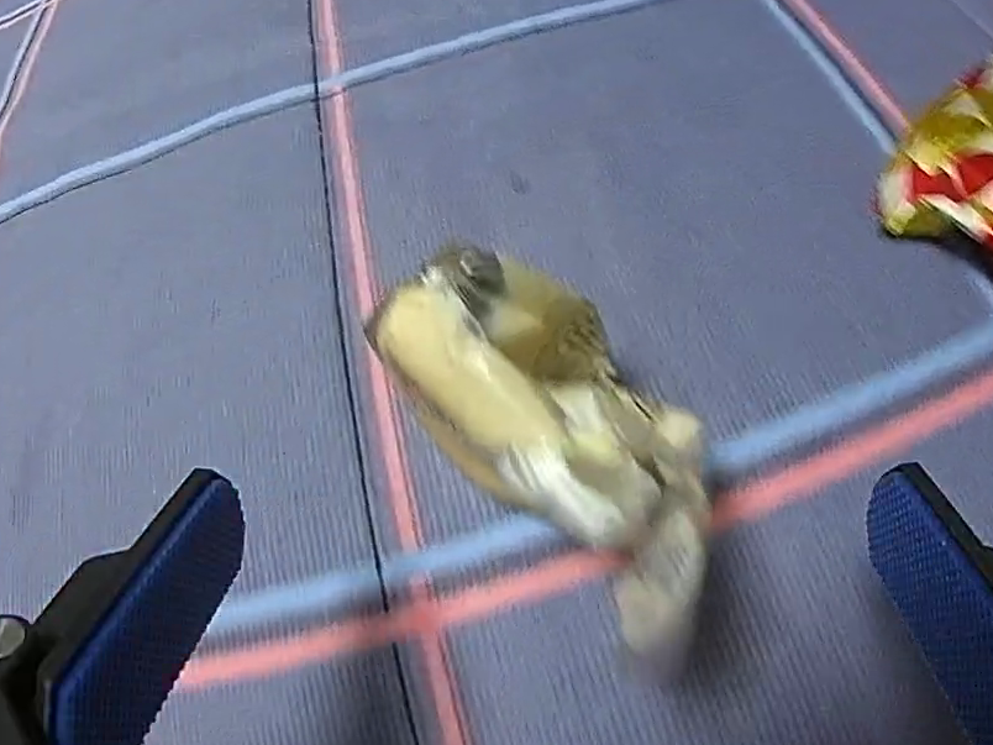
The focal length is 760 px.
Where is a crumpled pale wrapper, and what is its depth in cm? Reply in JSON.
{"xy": [546, 430], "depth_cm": 11.2}
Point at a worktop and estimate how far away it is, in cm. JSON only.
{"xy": [163, 171], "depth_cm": 22.6}
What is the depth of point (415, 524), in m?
0.153
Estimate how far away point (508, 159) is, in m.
0.214
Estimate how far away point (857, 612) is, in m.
0.132
